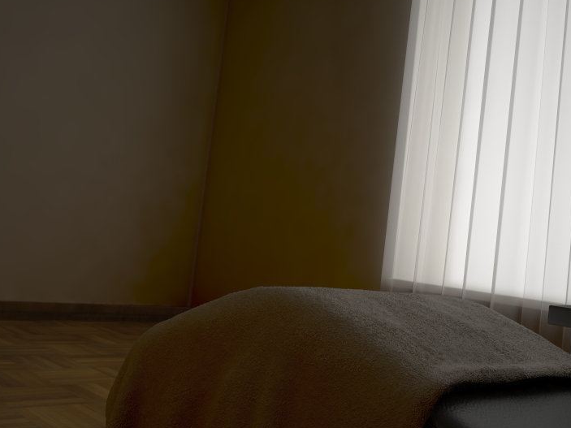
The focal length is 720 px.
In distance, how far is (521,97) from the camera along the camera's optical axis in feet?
9.85

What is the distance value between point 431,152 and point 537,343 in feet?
6.48

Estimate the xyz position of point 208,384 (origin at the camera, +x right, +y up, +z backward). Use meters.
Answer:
(-0.14, -0.32, -1.37)

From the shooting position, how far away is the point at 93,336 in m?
3.74

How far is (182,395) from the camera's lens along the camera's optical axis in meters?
1.42

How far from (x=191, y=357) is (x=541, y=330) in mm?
1852

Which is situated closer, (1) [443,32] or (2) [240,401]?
(2) [240,401]

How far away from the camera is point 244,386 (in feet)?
4.14

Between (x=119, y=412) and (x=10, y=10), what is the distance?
10.0ft

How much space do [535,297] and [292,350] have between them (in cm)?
196

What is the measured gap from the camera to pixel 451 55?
10.8ft

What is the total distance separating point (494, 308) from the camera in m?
2.99

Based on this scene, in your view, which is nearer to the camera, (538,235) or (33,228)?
(538,235)

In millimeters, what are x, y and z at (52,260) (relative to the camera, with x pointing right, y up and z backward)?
(-1337, -264, -4145)

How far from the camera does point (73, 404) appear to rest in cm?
235

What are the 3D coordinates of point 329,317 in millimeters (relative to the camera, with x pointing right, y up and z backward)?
(72, -171, -1197)

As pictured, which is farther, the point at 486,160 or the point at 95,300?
the point at 95,300

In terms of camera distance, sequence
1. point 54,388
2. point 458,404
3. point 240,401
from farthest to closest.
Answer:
point 54,388 → point 240,401 → point 458,404

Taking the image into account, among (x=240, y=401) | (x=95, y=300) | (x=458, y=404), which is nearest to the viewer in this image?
(x=458, y=404)

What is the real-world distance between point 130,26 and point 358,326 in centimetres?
364

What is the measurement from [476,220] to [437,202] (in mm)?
227

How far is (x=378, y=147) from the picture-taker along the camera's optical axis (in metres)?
3.70

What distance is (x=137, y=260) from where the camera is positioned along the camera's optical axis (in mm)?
4514
